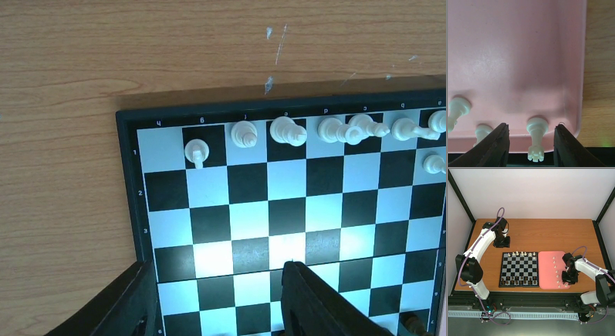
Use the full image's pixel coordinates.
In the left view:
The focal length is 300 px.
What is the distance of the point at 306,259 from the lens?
0.260m

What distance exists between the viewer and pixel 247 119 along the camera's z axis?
0.226 metres

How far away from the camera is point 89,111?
0.227 meters

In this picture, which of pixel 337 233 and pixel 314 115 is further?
pixel 337 233

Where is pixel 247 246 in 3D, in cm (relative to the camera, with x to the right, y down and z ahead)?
(2.1, 6.4, 25.1)

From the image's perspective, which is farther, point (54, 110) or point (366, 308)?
point (366, 308)

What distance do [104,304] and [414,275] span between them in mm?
305

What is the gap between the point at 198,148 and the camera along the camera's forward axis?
0.722ft

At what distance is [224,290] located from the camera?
25.8cm

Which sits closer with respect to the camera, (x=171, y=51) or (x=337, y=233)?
(x=171, y=51)

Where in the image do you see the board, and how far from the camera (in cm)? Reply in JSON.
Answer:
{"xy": [282, 207], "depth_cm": 24.6}

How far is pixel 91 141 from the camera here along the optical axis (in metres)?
0.232

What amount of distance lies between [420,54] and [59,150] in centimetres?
29.9

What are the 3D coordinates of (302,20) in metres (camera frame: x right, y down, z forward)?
(0.060, -0.112, 0.230)

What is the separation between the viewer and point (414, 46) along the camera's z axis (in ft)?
0.803

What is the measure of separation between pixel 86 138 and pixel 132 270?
0.583 feet

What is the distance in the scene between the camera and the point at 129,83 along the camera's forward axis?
226 millimetres

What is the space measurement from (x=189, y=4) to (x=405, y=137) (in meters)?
0.193
